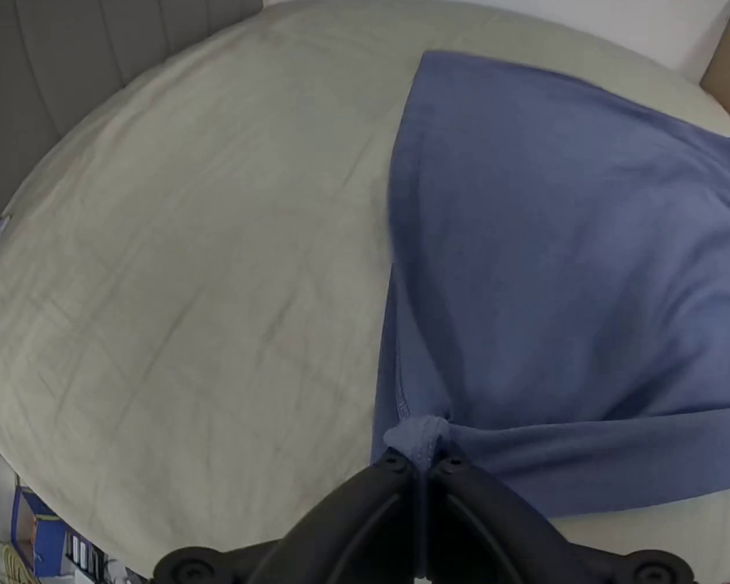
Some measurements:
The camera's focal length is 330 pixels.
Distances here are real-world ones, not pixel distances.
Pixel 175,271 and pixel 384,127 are 17 cm apart.
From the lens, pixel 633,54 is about 55 cm away.
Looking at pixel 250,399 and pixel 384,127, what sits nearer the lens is pixel 250,399.
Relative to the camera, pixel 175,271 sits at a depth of 17 cm.
